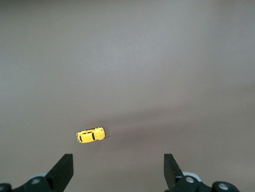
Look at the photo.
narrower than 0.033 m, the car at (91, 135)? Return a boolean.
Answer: False
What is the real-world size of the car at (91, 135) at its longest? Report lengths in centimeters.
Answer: Best guess, 11.0 cm.
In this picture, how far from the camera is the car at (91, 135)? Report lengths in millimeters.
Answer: About 579 mm from the camera.
